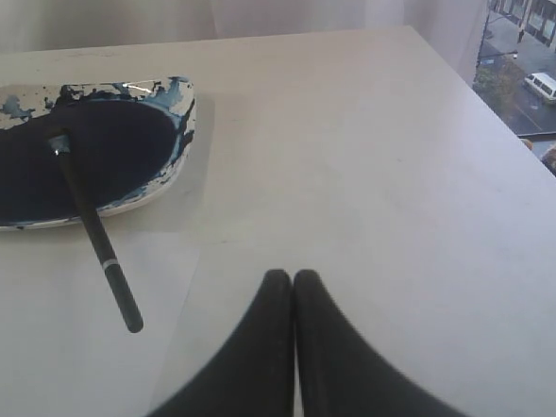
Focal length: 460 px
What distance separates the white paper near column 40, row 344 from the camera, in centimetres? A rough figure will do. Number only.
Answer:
30
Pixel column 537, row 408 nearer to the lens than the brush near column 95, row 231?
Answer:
yes
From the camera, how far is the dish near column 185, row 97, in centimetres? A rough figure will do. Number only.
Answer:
49
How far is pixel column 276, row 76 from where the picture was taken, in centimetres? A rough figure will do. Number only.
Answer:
58
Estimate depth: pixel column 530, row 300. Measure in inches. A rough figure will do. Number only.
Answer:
12
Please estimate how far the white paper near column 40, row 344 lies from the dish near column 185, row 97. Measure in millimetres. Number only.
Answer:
288
